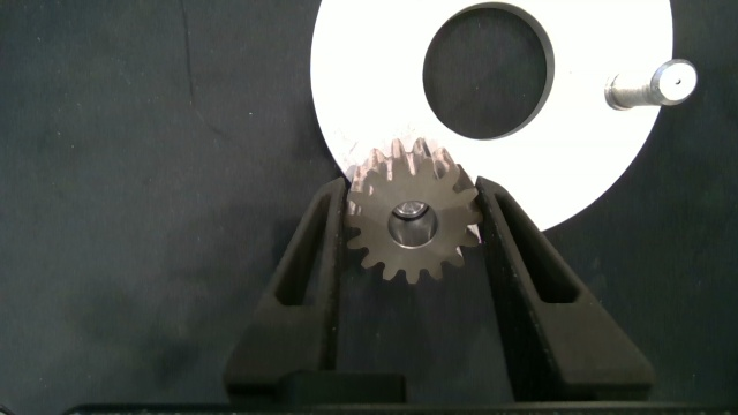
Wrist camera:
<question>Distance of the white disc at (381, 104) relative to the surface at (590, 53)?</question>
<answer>roughly 0.081 metres</answer>
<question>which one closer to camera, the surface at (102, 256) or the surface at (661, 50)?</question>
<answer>the surface at (661, 50)</answer>
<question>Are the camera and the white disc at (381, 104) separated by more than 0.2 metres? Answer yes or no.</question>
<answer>no</answer>
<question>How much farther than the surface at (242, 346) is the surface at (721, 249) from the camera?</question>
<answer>roughly 0.094 metres</answer>
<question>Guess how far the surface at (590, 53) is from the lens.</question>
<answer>roughly 0.140 metres</answer>
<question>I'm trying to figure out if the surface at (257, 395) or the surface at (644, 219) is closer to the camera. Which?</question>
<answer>the surface at (257, 395)</answer>
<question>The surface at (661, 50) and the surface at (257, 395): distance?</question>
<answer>roughly 0.174 metres</answer>
